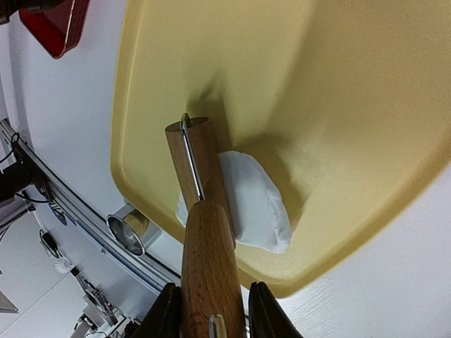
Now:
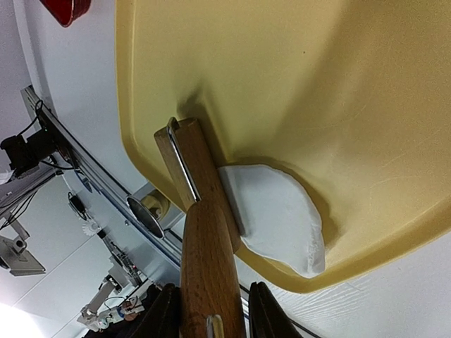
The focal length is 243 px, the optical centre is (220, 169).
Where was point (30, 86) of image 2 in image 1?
[6, 119]
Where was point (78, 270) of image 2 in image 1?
[51, 312]
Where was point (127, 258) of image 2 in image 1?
[102, 294]
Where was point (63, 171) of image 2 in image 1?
[35, 206]
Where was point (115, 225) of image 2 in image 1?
[90, 260]
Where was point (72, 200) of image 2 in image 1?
[44, 237]
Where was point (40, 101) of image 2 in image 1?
[16, 134]
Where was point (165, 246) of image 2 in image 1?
[143, 272]
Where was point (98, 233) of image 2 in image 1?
[71, 270]
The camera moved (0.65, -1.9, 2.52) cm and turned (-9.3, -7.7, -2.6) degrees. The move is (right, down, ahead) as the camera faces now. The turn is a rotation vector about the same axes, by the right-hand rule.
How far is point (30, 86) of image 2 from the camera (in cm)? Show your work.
Match in image 1: (6, 119)
Lens distortion: too large to triangulate
Estimated depth: about 49.8 cm
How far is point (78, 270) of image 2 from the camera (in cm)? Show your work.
Match in image 1: (51, 312)
Lens distortion: too large to triangulate
Estimated depth: about 153.9 cm
